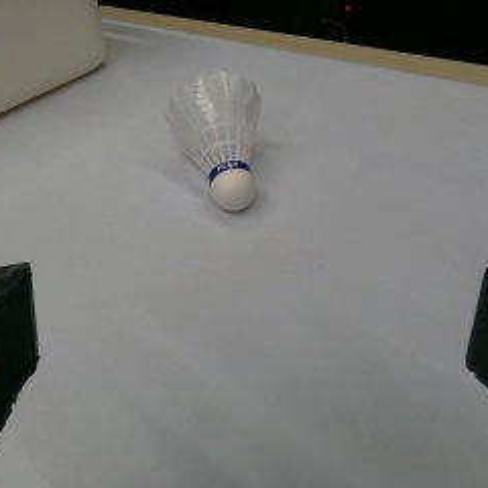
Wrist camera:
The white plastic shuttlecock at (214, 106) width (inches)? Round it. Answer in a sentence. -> Measured across, the white plastic shuttlecock at (214, 106) comes to 2 inches.
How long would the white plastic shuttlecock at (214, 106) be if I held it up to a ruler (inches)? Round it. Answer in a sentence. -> The true length of the white plastic shuttlecock at (214, 106), not its pixel size, is 3 inches.
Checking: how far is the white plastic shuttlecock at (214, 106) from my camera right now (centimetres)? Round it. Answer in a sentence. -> From the lens, the white plastic shuttlecock at (214, 106) is about 26 centimetres away.
